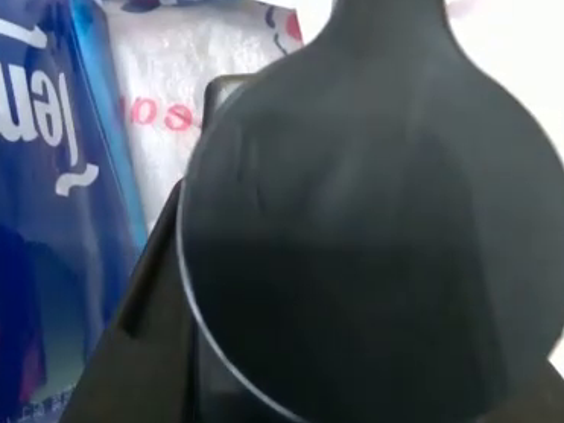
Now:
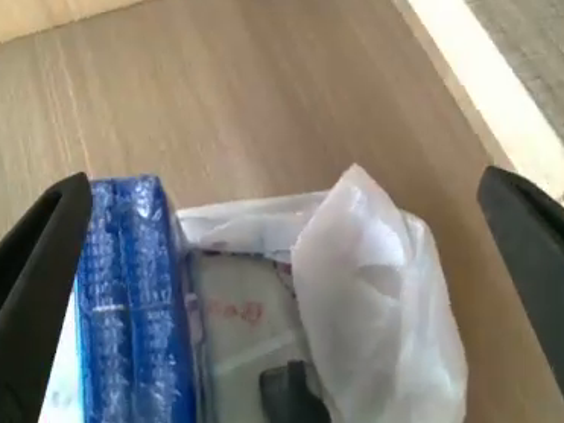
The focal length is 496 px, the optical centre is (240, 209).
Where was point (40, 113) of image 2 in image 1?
out of view
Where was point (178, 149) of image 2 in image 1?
out of view
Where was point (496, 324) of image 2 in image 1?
out of view
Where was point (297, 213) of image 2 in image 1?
out of view
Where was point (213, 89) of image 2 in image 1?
out of view
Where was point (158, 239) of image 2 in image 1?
out of view
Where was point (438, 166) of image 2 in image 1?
out of view
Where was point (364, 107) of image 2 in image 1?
out of view
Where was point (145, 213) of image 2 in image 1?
out of view
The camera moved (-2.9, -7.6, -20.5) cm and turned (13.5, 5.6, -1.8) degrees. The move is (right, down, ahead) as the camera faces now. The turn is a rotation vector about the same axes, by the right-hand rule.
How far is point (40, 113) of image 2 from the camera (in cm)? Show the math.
Match in image 1: out of view, so can't triangulate
Estimated depth ≈ 48.8 cm
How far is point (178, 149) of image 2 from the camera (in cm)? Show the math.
Match in image 1: out of view, so can't triangulate
Estimated depth ≈ 46.9 cm
